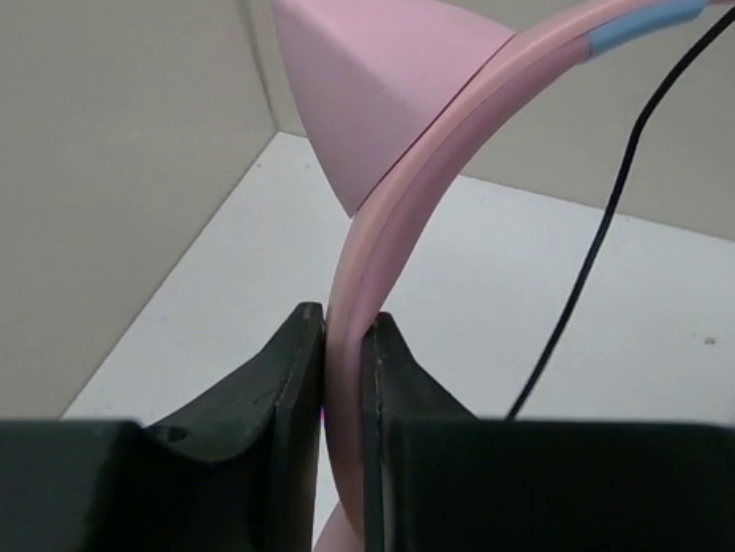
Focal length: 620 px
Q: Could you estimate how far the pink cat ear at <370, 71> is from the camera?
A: around 0.111 meters
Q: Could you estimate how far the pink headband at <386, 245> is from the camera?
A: around 0.115 meters
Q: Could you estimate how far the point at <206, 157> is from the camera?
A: around 0.721 meters
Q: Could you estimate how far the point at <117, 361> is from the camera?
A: around 0.644 meters
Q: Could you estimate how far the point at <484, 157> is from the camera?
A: around 0.742 meters
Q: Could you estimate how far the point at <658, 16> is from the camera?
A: around 0.105 meters
